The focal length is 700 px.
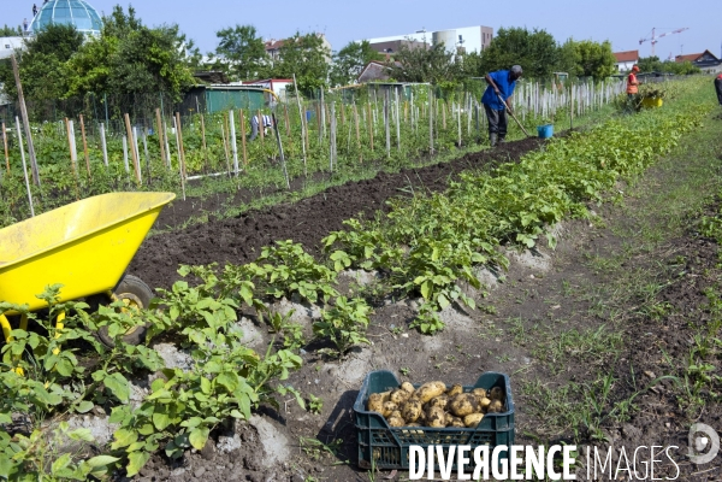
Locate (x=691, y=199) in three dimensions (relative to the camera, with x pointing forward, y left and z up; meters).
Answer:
(8.59, -4.03, 0.51)

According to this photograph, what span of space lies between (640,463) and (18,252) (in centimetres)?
386

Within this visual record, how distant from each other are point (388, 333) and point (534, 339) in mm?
979

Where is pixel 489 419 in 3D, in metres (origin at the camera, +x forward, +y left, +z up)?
(3.16, -0.57, -0.80)

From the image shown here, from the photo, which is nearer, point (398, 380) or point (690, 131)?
point (398, 380)

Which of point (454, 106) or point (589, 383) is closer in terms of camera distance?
point (589, 383)

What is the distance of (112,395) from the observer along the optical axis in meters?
3.57

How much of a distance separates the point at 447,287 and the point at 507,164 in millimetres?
4173

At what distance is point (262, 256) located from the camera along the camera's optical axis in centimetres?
480

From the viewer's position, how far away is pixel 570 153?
955 cm

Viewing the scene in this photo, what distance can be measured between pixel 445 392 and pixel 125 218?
206 centimetres

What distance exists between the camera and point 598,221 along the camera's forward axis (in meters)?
7.55

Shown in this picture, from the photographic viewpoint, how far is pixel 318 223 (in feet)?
23.0

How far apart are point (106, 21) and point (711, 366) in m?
29.9

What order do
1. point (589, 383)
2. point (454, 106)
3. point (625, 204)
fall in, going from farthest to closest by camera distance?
point (454, 106) > point (625, 204) > point (589, 383)

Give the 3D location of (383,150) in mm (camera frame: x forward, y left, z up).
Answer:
(15008, -474, 1935)

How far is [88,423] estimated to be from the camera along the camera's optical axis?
3461mm

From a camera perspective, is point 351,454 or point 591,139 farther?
point 591,139

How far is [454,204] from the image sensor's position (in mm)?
6645

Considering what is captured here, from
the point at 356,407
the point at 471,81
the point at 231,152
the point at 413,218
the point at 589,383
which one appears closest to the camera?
the point at 356,407

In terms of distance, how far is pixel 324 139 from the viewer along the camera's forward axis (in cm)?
1433

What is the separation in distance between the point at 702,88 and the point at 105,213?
4090 centimetres

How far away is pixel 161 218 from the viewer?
8672 mm
